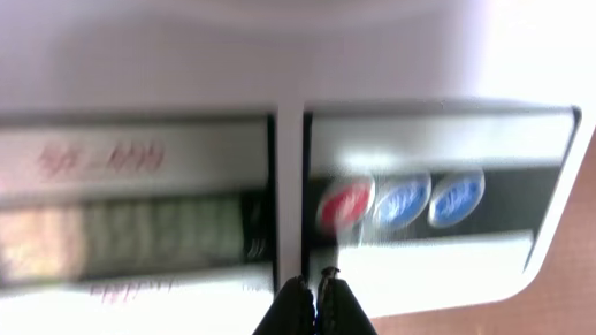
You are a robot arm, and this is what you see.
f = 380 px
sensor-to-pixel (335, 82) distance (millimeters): 73
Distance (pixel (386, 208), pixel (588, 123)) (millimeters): 52
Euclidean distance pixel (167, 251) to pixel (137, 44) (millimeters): 43
